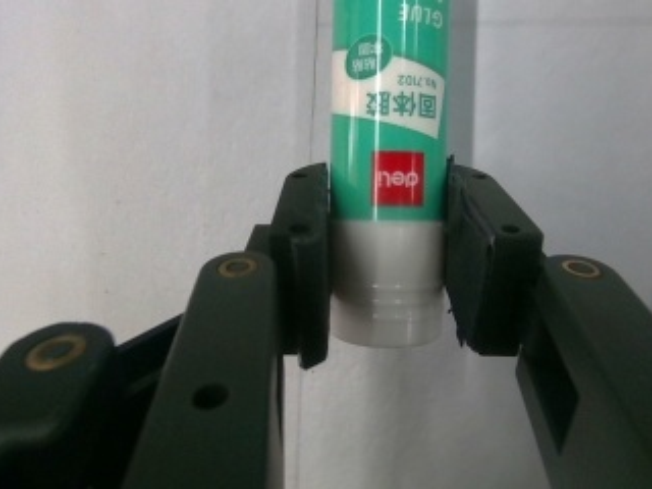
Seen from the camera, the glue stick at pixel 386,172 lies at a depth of 9.0 centimeters.
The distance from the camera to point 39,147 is 14.9 centimeters.
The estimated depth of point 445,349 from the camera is 12.2 centimeters.
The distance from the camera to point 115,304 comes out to 14.8 centimeters.
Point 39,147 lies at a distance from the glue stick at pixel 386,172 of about 12.1 centimeters.
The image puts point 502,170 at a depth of 11.2 centimeters.
